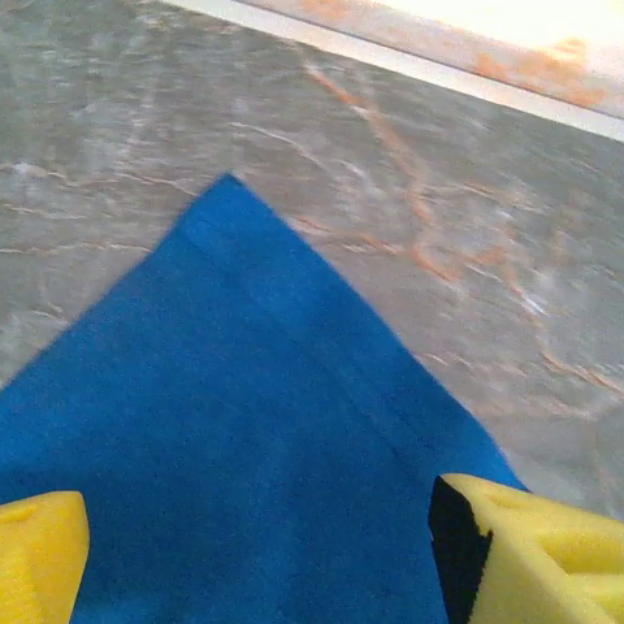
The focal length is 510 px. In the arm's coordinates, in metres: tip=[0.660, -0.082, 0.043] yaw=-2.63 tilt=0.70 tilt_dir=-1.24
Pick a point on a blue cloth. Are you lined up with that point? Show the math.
Blue cloth: at (254, 441)
Going straight down, the gripper lands at: (244, 491)
Offset right in the image ≈ 0.002 m
Offset up in the image ≈ 0.010 m
Image right, in the arm's axes = (cos(yaw), sin(yaw)) = (cos(-2.63), sin(-2.63)) = (-0.872, -0.490)
Image up, in the arm's axes = (-sin(yaw), cos(yaw)) = (0.490, -0.872)
Move = offset right * image right + offset up * image up = 0.002 * (-0.872, -0.490) + 0.010 * (0.490, -0.872) = (0.003, -0.010) m
Target = tip + move = (0.660, -0.082) + (0.003, -0.010) = (0.663, -0.092) m
Length of the move = sqrt(0.003^2 + (-0.010)^2) = 0.010 m
Lined up (within 0.02 m)? 0.010 < 0.02, so yes
